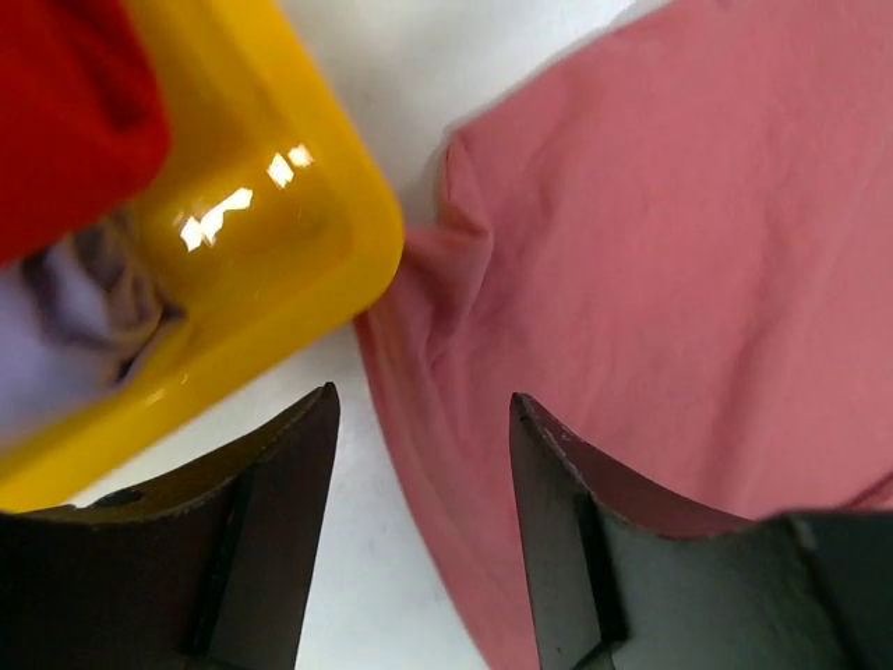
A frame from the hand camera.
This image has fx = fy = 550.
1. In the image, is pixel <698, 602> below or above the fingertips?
In the image, pixel <698, 602> is below the fingertips.
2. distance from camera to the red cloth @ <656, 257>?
Depth: 21.2 cm.
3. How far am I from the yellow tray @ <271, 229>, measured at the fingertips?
Looks like 7.4 cm.
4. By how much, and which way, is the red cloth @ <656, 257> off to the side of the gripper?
8.7 cm right, approximately.
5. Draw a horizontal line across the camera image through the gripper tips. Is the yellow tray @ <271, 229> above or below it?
In the camera image, the yellow tray @ <271, 229> is above the gripper tips.
